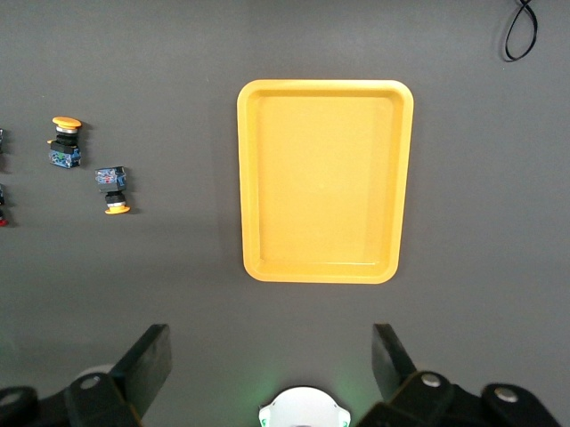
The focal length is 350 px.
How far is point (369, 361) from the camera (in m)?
0.677
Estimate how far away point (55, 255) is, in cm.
65.2
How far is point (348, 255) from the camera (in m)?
0.614
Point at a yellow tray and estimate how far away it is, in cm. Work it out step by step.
Position in the image: (325, 142)
Edge pixels: (322, 281), (325, 80)
Span in pixels = √((325 - 322)² + (281 - 80)²) = 201 px
Real span ≈ 33.3 cm
Distance = focal length × real span / span in pixels = 350 × 33.3 / 201 = 58.0 cm
